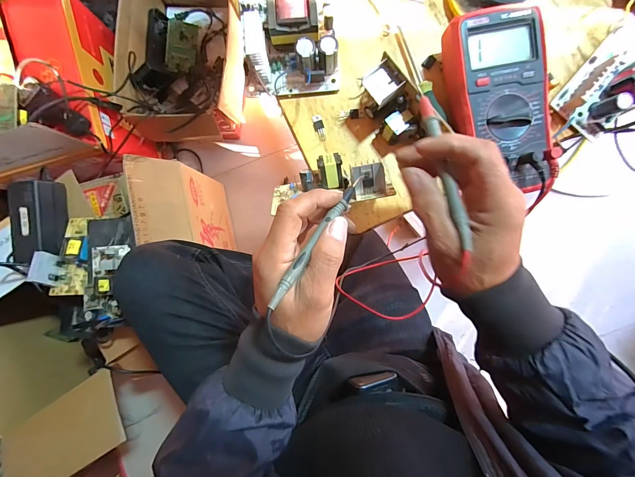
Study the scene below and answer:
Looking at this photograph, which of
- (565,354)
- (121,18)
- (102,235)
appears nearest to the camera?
(565,354)

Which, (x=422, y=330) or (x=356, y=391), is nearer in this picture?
(x=356, y=391)

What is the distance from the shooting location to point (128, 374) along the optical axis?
0.696m

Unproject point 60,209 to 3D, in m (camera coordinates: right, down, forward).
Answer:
(-0.497, -0.056, 0.623)

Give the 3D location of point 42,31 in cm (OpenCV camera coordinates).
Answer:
(-59.2, -44.5, 69.2)

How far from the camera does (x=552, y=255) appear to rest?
2.922ft

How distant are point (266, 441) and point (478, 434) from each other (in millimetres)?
190

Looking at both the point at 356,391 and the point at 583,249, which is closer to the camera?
the point at 356,391

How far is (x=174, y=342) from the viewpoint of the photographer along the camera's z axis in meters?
0.458

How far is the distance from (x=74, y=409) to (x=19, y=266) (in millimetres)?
302

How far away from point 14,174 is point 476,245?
2.922 ft

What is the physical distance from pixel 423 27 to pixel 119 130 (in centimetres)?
71.0

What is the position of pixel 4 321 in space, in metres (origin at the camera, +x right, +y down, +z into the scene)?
(-0.744, 0.197, 0.764)

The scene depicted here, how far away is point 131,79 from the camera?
0.785 m

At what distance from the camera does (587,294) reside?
0.874m

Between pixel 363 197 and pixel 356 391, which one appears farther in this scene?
pixel 356 391

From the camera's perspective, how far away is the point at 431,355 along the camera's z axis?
50.6 centimetres

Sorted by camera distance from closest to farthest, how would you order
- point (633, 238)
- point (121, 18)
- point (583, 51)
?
point (583, 51), point (121, 18), point (633, 238)

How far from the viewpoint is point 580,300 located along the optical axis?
2.864 feet

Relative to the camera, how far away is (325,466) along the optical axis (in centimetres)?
28.2

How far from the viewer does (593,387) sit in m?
0.244

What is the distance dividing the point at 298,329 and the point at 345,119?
9.52 inches

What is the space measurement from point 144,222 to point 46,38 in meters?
0.504
